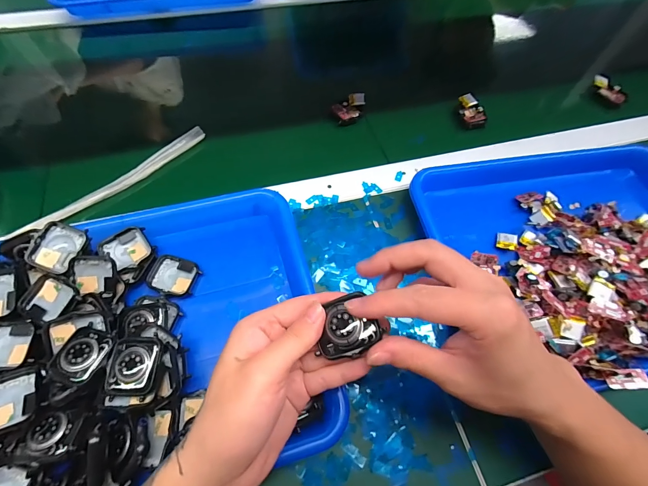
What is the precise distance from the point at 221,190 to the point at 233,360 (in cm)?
29.5

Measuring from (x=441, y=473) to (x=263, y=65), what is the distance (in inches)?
43.51

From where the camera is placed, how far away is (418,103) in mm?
1225

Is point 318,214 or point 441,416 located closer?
point 441,416

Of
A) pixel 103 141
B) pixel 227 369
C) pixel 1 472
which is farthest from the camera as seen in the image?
pixel 103 141

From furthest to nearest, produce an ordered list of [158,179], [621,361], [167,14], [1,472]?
[167,14] → [158,179] → [621,361] → [1,472]

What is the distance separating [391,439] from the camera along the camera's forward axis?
0.284 meters

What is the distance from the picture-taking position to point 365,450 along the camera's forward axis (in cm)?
27.8

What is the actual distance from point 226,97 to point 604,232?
3.671ft

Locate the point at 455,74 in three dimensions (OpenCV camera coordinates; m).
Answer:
(0.458, -0.589, 1.141)

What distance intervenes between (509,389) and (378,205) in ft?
0.788

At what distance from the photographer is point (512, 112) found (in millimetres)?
1203

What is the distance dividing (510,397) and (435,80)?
4.001ft

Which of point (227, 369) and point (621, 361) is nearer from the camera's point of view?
point (227, 369)

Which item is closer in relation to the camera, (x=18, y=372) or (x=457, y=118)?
(x=18, y=372)

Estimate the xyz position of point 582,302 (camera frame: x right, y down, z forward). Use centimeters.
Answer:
(23.7, 5.4, 30.8)

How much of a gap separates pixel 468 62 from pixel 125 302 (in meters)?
1.243

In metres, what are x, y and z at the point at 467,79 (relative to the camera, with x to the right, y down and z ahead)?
(0.500, -0.573, 1.145)

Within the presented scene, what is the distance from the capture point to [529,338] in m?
0.189

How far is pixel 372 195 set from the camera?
39.5 cm

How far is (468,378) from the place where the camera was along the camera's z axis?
7.81 inches

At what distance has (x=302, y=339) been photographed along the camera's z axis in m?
0.206

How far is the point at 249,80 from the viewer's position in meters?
1.080
